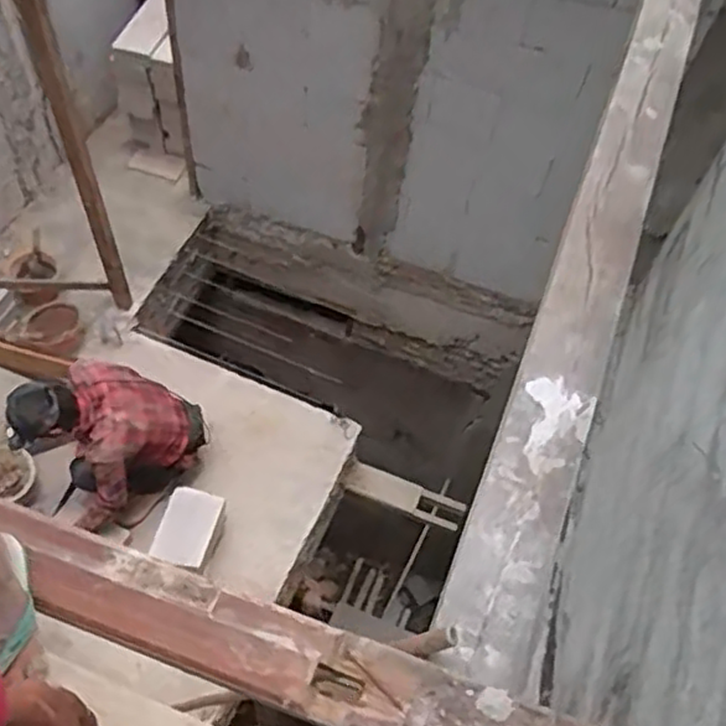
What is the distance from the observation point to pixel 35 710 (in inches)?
19.28

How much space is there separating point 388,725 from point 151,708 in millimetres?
255

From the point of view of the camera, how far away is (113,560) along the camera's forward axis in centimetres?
85.4

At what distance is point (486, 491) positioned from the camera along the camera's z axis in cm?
104.0

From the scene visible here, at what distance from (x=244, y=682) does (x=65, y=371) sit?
2.16 meters

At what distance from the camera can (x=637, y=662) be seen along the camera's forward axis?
1.54 metres

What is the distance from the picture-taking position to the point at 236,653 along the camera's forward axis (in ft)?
2.62

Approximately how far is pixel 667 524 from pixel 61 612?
4.363 ft

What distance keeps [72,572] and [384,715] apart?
0.39 meters

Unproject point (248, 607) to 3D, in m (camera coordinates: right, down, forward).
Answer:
(-0.137, 0.290, 0.846)

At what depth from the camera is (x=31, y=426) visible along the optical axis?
241.5cm

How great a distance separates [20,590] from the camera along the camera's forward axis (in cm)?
77.5

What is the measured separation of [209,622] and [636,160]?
120.1cm

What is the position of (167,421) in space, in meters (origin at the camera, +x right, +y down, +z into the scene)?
(-0.717, 0.224, 2.666)

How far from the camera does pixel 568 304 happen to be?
1260mm

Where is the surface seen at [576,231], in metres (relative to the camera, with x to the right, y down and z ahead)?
(0.355, -0.214, 1.327)

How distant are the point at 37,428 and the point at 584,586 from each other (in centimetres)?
180.3

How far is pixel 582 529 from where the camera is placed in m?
2.36
